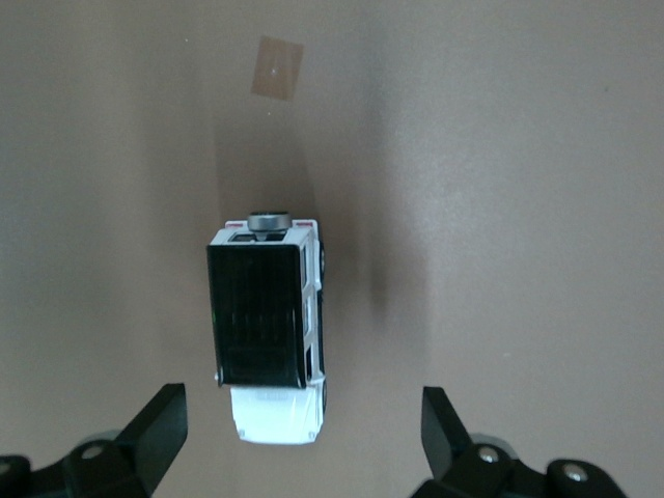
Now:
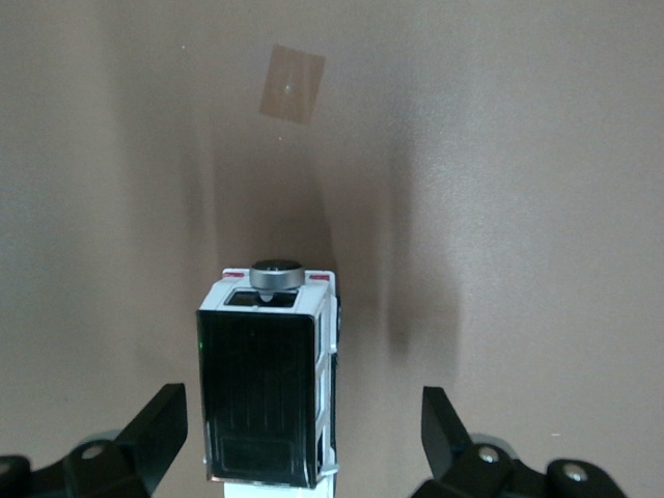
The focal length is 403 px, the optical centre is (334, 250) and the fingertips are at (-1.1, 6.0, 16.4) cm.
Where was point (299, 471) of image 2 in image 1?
[292, 374]
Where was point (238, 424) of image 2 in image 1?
[241, 336]
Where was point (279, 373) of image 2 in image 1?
[272, 292]
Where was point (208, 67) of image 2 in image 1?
[207, 56]
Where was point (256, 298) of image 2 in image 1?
[253, 238]
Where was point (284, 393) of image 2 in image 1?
[278, 309]
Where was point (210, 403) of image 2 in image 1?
[219, 320]
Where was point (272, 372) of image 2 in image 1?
[267, 292]
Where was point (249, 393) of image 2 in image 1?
[249, 310]
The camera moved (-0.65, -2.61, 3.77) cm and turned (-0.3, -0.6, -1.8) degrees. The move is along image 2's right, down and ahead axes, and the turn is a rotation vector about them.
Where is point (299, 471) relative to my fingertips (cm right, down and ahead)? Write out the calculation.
In image 1: (292, 374)
Lens distortion: small
With the camera's turn undone = (292, 374) rotated by (0.3, 0.6, 1.8) degrees = (292, 370)
Shift in y = 370 − 471 = -101 px
Pixels from centre = 370 − 250 = 120 px
Depth = (focal length × move down − pixels from centre × move ahead) / shift = (403 × (-2.61) − 120 × 3.77) / (-101) = (-1051.83 − 452.4) / (-101) = -1504.23 / (-101) = 14.9 cm
Right of the camera = (x − centre x) × depth / focal length = (299 − 334) × 14.9 / 403 = -1.3 cm
Down from the camera = (y − centre y) × depth / focal length = (471 − 250) × 14.9 / 403 = 8.2 cm
Offset = (right, down, depth) − fingertips = (-1.3, 8.2, 14.9) − (-1.1, 6.0, 16.4) = (-0.2, 2.2, -1.5) cm
Is that point where the fingertips would close? no
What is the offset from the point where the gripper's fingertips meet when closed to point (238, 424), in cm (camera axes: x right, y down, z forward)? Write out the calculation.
In image 1: (241, 336)
Lens distortion: small
With the camera's turn undone = (241, 336) rotated by (0.3, 0.6, 1.8) degrees = (243, 331)
Shift in y = 331 − 424 = -93 px
Pixels from centre = 331 − 250 = 81 px
Depth = (focal length × move down − pixels from centre × move ahead) / shift = (403 × (-2.61) − 81 × 3.77) / (-93) = (-1051.83 − 305.37) / (-93) = -1357.2 / (-93) = 14.6 cm
Right of the camera = (x − centre x) × depth / focal length = (238 − 334) × 14.6 / 403 = -3.5 cm
Down from the camera = (y − centre y) × depth / focal length = (424 − 250) × 14.6 / 403 = 6.3 cm
Offset = (right, down, depth) − fingertips = (-3.5, 6.3, 14.6) − (-1.1, 6.0, 16.4) = (-2.4, 0.3, -1.8) cm
Is that point where the fingertips would close? maybe
